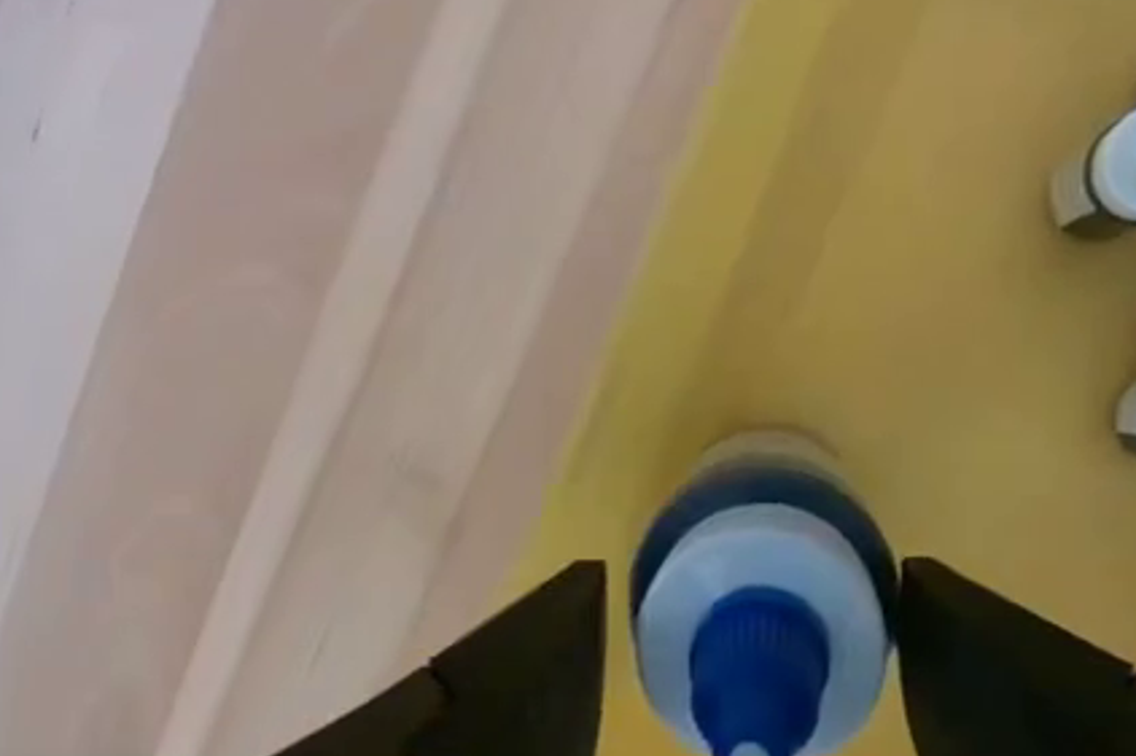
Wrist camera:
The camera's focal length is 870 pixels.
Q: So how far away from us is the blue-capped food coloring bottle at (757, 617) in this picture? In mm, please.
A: about 83 mm
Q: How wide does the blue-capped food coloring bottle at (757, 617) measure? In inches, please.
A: about 1.4 in
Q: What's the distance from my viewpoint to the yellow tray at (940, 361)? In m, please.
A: about 0.186 m
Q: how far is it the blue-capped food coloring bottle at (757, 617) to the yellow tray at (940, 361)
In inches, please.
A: about 4.7 in
